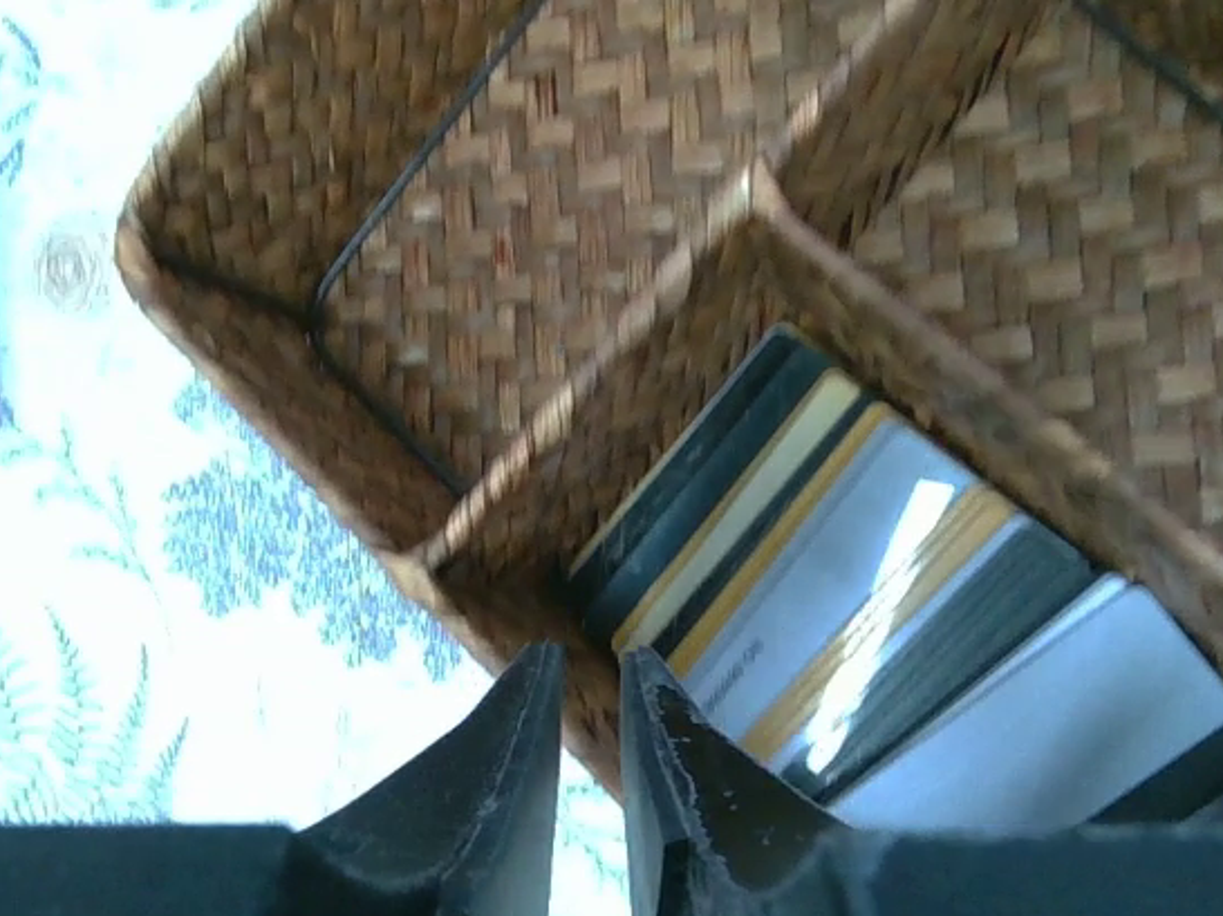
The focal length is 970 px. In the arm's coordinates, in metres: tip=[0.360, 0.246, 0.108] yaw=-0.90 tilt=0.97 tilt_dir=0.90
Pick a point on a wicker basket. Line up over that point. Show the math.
Wicker basket: at (1215, 368)
Going straight down, the gripper lands at: (706, 644)
Gap right in the image ≈ 0.110 m
Gap up in the image ≈ 0.060 m
Image right, in the arm's axes = (cos(yaw), sin(yaw)) = (cos(-0.90), sin(-0.90)) = (0.622, -0.783)
Image up, in the arm's axes = (-sin(yaw), cos(yaw)) = (0.783, 0.622)
Move = gap right · image right + gap up · image up = 0.110 · (0.622, -0.783) + 0.060 · (0.783, 0.622) = (0.115, -0.049) m
Target = tip + move = (0.360, 0.246) + (0.115, -0.049) = (0.475, 0.197) m
Length of the move = √(0.115² + (-0.049)²) = 0.125 m
Already lined up (within 0.02 m)? 0.125 ≥ 0.02, so no
